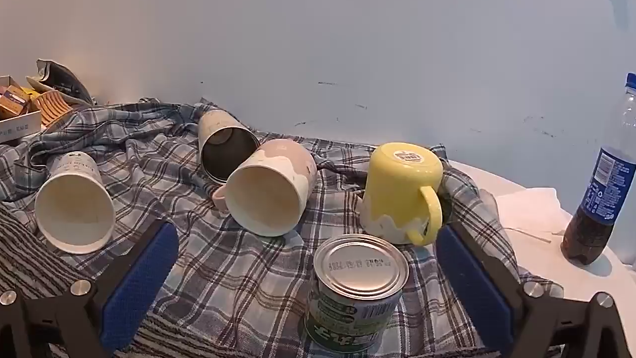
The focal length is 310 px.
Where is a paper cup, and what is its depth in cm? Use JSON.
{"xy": [75, 213], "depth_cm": 25.4}
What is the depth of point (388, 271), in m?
0.183
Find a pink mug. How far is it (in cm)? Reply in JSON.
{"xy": [268, 191], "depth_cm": 29.8}
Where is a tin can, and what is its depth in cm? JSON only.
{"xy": [360, 276], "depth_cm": 17.8}
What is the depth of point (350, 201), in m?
0.379
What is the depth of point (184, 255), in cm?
26.7
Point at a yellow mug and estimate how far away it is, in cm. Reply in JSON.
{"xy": [401, 211], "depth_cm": 30.1}
